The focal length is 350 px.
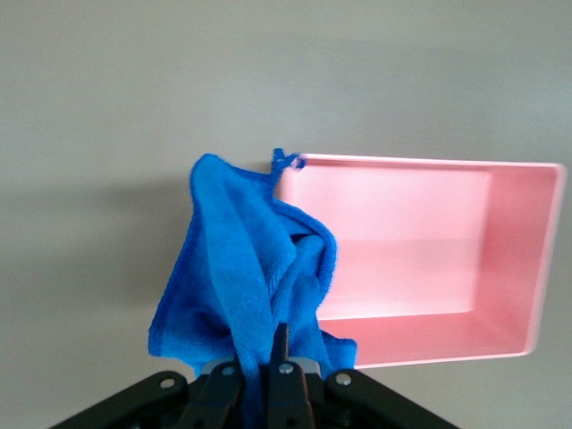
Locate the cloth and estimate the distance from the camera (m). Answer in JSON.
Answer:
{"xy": [240, 277], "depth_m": 0.136}

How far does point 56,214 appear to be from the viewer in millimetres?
395

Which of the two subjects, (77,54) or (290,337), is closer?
(290,337)

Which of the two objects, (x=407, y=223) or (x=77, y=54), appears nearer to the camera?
(x=77, y=54)

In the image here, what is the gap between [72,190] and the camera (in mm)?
393

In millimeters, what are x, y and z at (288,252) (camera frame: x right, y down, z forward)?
(0, 17, 157)

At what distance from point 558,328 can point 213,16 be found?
68.6 centimetres

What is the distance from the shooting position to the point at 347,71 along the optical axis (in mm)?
421

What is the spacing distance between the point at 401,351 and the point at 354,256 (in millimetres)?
132

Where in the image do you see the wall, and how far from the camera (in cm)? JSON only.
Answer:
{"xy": [536, 260], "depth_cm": 42.3}

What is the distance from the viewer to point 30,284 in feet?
1.33

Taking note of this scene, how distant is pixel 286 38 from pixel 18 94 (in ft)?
0.98

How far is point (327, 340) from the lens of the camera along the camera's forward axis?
0.589 ft

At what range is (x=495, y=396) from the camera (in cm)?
56.3

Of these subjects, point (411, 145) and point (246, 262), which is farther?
point (411, 145)

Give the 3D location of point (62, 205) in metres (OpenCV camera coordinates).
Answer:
(-0.260, -0.012, 0.394)

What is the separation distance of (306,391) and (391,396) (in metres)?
0.03

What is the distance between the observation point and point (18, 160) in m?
0.38

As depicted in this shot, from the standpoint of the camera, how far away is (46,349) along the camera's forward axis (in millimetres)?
423
